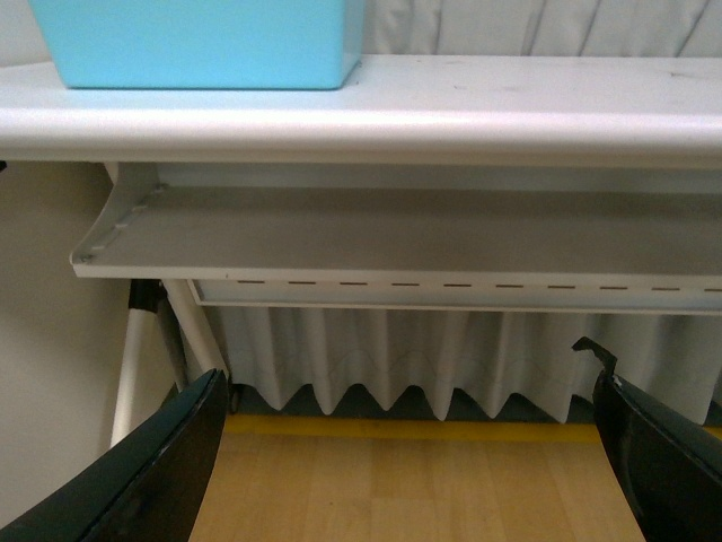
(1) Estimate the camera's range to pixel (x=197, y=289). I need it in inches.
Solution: Pixel (x=197, y=289) sits about 26.0 inches away.
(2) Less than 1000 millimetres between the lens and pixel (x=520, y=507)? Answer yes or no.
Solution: Yes.
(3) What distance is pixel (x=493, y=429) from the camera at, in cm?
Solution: Its depth is about 87.6 centimetres.
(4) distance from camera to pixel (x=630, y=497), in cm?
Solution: Depth: 8.6 centimetres.
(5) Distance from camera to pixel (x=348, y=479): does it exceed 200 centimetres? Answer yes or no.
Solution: No.
